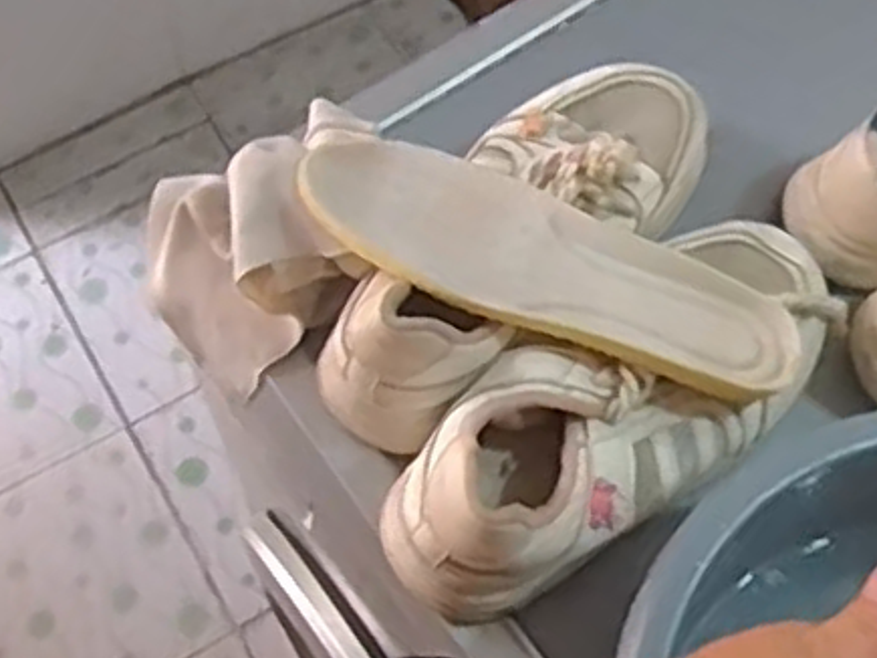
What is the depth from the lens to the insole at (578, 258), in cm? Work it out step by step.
Opposite edges: (298, 162), (798, 376)
Physical size across the view ≈ 25.1 cm
Size in pixels = √((798 - 298)² + (376 - 162)²) = 544 px
Focal length ≈ 1160 px
Distance = focal length × physical size / size in pixels = 1160 × 25.1 / 544 = 53.5 cm
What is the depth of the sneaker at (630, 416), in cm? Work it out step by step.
Opposite edges: (389, 565), (821, 270)
Physical size across the view ≈ 24.2 cm
Size in pixels = √((821 - 389)² + (565 - 270)²) = 523 px
Distance = focal length × physical size / size in pixels = 1160 × 24.2 / 523 = 53.7 cm
